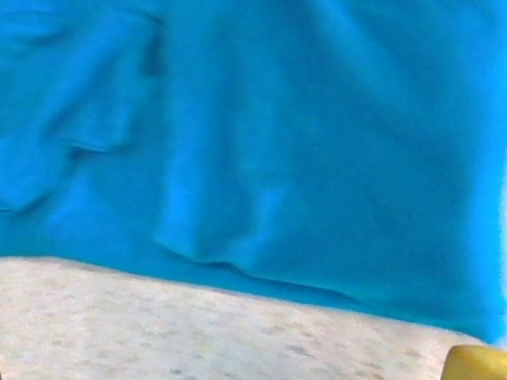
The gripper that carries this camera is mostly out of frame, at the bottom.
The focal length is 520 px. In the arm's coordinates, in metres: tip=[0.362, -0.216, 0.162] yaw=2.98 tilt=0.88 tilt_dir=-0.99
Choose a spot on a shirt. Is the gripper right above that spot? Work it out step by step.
Shirt: at (318, 90)
Spot straight below the gripper: (449, 310)
Error right in the image ≈ -0.052 m
Error up in the image ≈ 0.097 m
Image right, in the arm's axes = (cos(yaw), sin(yaw)) = (cos(2.98), sin(2.98)) = (-0.987, 0.161)
Image up, in the arm's axes = (-sin(yaw), cos(yaw)) = (-0.161, -0.987)
Move = error right · image right + error up · image up = -0.052 · (-0.987, 0.161) + 0.097 · (-0.161, -0.987) = (0.036, -0.104) m
Goal = tip + move = (0.362, -0.216) + (0.036, -0.104) = (0.398, -0.320) m
Length of the move = √(0.036² + (-0.104)²) = 0.110 m
Lined up (within 0.02 m)? 0.110 ≥ 0.02, so no
